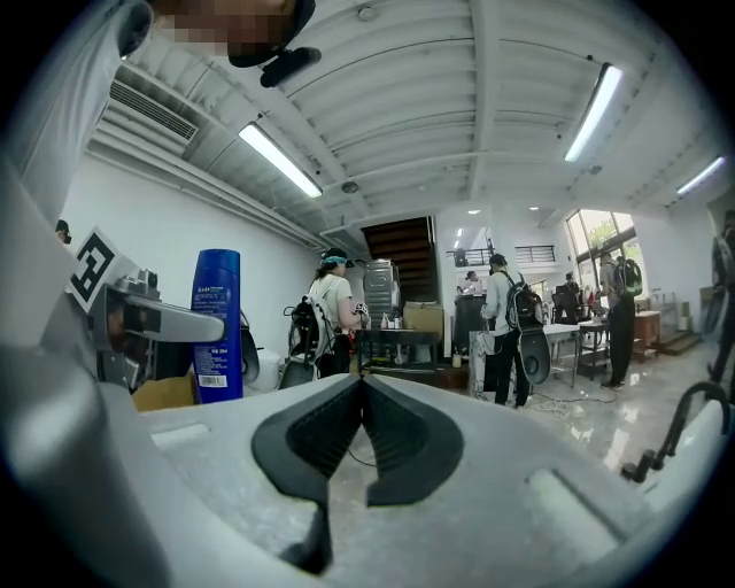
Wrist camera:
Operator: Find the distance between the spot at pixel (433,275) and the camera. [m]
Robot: I'd say 3.684 meters.
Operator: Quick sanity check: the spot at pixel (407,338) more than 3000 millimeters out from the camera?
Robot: no
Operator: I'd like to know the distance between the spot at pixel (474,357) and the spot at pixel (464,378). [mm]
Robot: It comes to 500 millimeters.
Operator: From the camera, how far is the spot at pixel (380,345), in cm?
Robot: The depth is 259.5 centimeters.
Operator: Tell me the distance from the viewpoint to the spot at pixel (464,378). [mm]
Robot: I'd say 1977 millimeters.
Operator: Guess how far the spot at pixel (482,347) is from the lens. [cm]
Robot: Roughly 158.9 centimeters.
